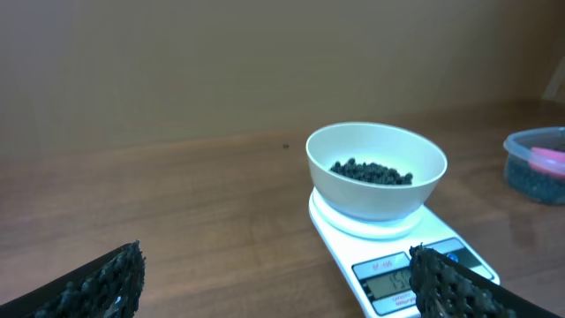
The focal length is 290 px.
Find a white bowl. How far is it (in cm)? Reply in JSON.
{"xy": [381, 144], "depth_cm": 41.8}
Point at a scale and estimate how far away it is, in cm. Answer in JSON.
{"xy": [367, 246], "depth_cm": 31.8}
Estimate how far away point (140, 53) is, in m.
0.507
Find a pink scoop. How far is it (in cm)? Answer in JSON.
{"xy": [538, 163], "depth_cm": 39.9}
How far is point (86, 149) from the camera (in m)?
0.561
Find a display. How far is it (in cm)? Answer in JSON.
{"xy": [387, 283], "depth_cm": 28.3}
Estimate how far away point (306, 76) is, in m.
0.615
